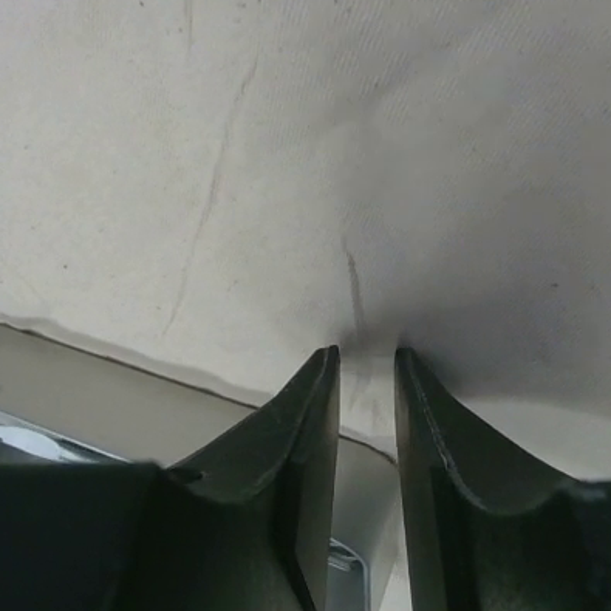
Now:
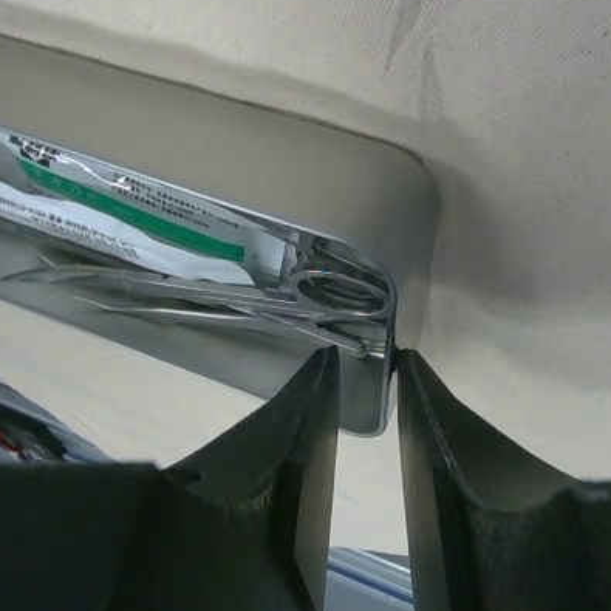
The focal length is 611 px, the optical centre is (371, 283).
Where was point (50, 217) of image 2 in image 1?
hidden
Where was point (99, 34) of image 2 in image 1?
[140, 355]
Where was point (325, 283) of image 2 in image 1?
hidden
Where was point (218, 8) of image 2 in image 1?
[228, 357]
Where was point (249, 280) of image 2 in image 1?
hidden
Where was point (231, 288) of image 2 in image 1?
hidden
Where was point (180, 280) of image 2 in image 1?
hidden
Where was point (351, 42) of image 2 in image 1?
hidden
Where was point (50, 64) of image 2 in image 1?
[103, 374]
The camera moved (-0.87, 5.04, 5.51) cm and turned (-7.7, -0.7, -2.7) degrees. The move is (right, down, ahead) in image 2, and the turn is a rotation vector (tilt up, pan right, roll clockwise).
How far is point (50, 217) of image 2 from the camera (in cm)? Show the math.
Same point in image 1: hidden, so can't triangulate
Depth by eye ≈ 17.0 cm
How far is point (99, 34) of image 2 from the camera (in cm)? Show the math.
Same point in image 1: (140, 355)
Lens distortion: small
With the camera's turn undone = (140, 355) rotated by (7.7, 0.7, 2.7) degrees = (149, 262)
Disparity in y = 262 − 34 = 228 px
Pixels from centre = 262 − 283 = -21 px
Depth = (focal length × move down − pixels from centre × move ahead) ÷ disparity = (611 × 5.04 − (-21) × 5.51) ÷ 228 = (3079.44 − (-115.71)) ÷ 228 = 3195.15 ÷ 228 = 14.0 cm
